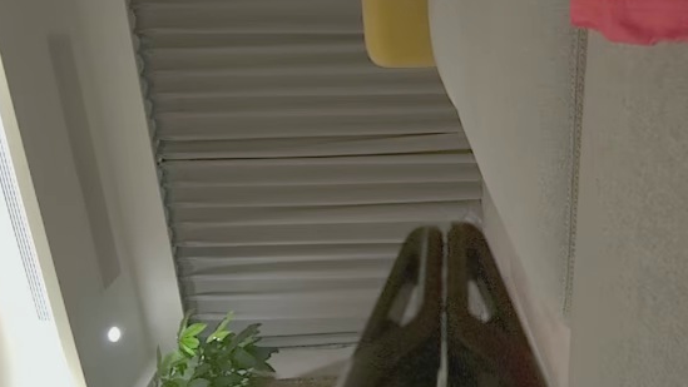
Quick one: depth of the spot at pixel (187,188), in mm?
Close to 4161 millimetres.

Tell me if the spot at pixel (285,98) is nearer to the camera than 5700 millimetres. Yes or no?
Yes.

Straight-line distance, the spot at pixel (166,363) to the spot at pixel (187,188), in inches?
I'd say 42.9 inches.

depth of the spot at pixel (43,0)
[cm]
Roughly 344.3 centimetres.

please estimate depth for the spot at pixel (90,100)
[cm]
The spot at pixel (90,100) sits about 391.2 centimetres away.

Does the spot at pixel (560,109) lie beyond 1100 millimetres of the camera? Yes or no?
No.

